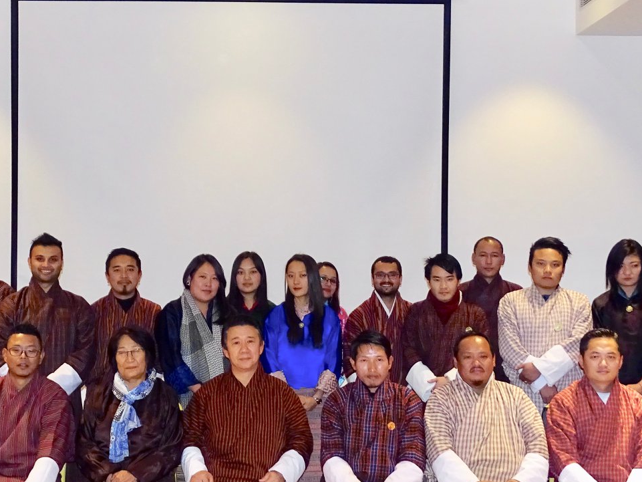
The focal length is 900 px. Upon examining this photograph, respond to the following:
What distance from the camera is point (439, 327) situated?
4230 mm

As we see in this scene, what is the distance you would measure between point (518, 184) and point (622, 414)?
2383 millimetres

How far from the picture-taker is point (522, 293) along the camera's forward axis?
4.30m

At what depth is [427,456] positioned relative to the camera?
3.53 metres

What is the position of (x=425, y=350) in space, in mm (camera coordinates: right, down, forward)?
(483, 514, 4258)

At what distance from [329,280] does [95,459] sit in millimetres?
1726

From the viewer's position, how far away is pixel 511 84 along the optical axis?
5614mm

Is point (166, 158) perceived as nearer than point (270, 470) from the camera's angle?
No

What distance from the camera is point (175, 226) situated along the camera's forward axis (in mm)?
5444

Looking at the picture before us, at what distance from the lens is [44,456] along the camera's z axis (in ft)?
10.8

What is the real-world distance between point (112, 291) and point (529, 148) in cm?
277

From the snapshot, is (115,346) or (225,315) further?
(225,315)

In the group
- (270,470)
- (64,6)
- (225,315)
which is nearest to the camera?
(270,470)

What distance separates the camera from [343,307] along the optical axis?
540cm

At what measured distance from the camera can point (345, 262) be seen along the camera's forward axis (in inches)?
217

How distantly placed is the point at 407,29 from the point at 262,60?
901 mm

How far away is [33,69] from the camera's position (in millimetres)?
5396

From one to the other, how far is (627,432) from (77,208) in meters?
3.41

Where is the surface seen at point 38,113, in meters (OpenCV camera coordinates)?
(-1.72, -0.77, 5.40)

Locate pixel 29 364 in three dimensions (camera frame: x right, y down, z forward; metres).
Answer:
(-1.12, 0.47, 3.40)

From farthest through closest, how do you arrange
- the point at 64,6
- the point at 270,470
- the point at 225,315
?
the point at 64,6 > the point at 225,315 > the point at 270,470

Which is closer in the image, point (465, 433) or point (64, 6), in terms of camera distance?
point (465, 433)

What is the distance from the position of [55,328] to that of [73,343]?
0.36 ft
